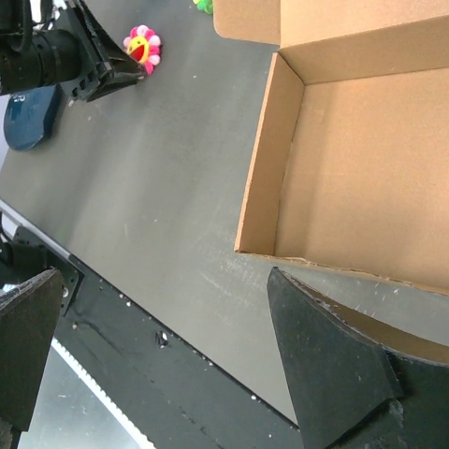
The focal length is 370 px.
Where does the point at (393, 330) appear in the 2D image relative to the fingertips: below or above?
below
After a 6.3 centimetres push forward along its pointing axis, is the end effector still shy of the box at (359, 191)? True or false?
true
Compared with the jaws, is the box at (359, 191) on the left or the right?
right
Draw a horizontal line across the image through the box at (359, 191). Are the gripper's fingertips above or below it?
below
